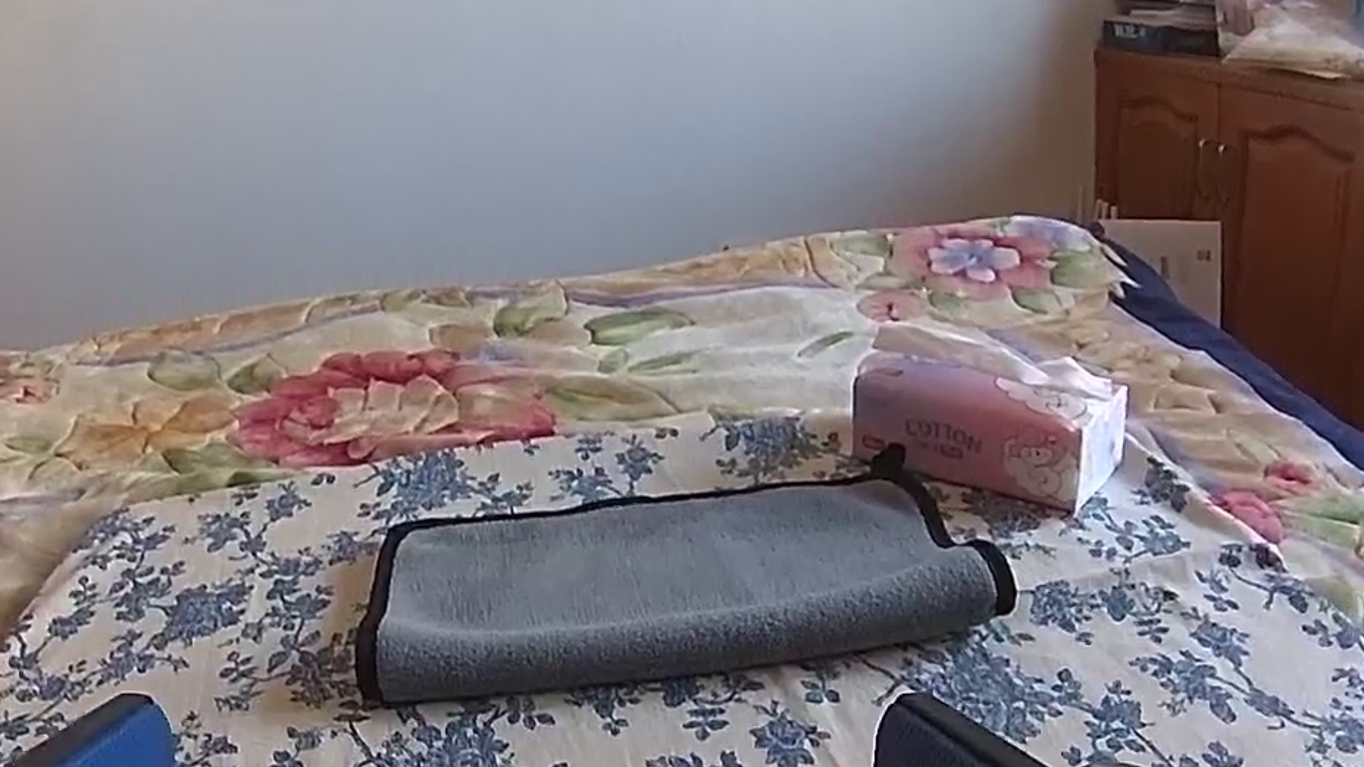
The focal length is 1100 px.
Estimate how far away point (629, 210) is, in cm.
187.1
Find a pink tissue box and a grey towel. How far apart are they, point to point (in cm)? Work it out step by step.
Pink tissue box: pixel (1047, 444), depth ≈ 57.2 cm
Grey towel: pixel (631, 557), depth ≈ 55.7 cm
Difference across the image ≈ 24.8 cm
Depth difference = 57.2 - 55.7 = 1.5 cm
Total distance = √(difference across the image² + depth difference²) = √(24.8² + 1.5²) = 24.8 cm
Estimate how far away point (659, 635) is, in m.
0.47
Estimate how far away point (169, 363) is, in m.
1.03
